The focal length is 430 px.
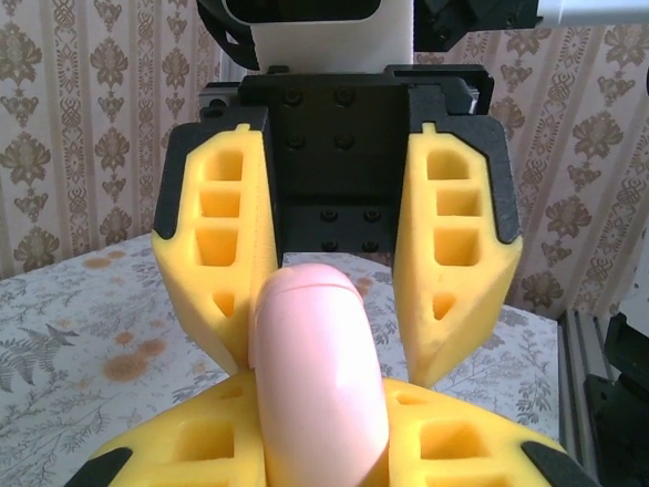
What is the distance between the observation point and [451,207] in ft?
0.359

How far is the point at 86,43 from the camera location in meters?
0.614

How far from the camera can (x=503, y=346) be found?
610 mm

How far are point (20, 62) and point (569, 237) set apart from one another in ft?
2.783

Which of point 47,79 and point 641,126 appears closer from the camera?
point 47,79

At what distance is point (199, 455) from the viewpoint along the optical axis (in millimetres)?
70

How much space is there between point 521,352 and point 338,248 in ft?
1.750

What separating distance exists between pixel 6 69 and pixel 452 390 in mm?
677

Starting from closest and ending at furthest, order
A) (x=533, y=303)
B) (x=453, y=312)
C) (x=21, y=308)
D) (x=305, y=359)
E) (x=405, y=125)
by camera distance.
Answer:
(x=305, y=359)
(x=453, y=312)
(x=405, y=125)
(x=21, y=308)
(x=533, y=303)

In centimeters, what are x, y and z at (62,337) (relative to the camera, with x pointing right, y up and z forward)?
(-30.3, -10.8, 49.2)

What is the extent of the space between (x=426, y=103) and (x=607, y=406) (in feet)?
1.651

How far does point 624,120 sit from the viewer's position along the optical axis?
639 mm

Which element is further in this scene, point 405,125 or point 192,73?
point 192,73

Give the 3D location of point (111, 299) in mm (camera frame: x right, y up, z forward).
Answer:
(-289, -76, 579)

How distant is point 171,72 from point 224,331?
79.6cm

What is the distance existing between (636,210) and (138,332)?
74.1cm

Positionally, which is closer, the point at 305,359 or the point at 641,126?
the point at 305,359

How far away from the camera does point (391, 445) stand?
6.2cm

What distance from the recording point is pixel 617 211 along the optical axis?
0.678 meters

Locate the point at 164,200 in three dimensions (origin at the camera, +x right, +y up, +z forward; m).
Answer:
(-0.041, 0.011, 0.109)

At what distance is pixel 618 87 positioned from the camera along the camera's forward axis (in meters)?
0.630

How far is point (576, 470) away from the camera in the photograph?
5.6 centimetres

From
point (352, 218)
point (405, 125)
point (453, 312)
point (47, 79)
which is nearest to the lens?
point (453, 312)
